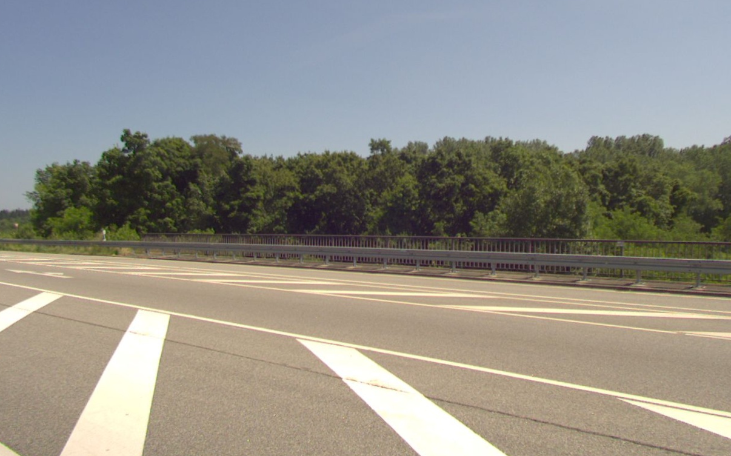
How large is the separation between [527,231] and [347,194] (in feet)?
61.1

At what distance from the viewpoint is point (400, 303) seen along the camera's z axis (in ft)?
37.4

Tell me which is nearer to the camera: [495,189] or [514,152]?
[495,189]

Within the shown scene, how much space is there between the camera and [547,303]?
11564 mm

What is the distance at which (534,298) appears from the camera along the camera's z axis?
1249 cm

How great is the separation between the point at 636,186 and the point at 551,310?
63892 mm

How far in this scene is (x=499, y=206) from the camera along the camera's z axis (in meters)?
44.8

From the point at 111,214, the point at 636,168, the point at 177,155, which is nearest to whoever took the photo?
the point at 111,214

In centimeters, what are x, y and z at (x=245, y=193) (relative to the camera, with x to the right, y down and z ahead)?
(-769, -217, 3894)

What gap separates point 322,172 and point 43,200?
2799 cm

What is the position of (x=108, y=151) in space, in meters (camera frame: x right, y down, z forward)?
(-19.69, -5.78, 46.39)

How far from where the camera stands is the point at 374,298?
39.9ft

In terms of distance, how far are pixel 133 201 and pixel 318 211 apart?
15.2 m

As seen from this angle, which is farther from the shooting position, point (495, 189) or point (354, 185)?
point (354, 185)

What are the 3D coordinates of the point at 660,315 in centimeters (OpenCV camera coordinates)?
(485, 139, 993)

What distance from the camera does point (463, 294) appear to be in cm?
1302

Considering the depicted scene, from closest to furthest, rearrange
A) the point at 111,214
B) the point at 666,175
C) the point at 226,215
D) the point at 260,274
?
the point at 260,274 < the point at 226,215 < the point at 111,214 < the point at 666,175

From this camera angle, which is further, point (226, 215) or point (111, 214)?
point (111, 214)

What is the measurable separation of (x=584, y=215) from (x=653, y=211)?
92.4 ft

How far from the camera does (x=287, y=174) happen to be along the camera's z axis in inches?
2303

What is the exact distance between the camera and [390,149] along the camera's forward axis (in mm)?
62148

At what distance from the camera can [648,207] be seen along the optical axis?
63.2 meters

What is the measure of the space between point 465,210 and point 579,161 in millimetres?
24498
